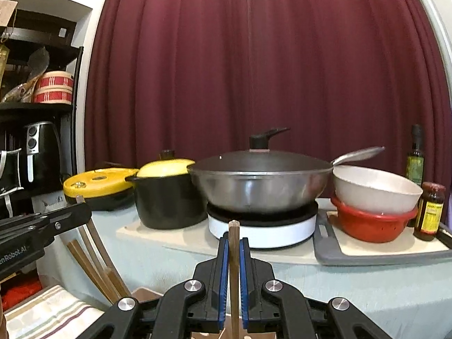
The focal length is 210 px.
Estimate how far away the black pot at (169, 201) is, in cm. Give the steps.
True span ≈ 18.6 cm
Opposite edges: (155, 162), (180, 228)
Apparent span = √((180 - 155)² + (228 - 162)²) = 71 px
Depth = focal length × true span / apparent span = 210 × 18.6 / 71 = 55.0 cm
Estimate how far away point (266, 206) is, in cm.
37.3
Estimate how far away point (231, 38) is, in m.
0.745
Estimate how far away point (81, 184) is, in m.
0.591
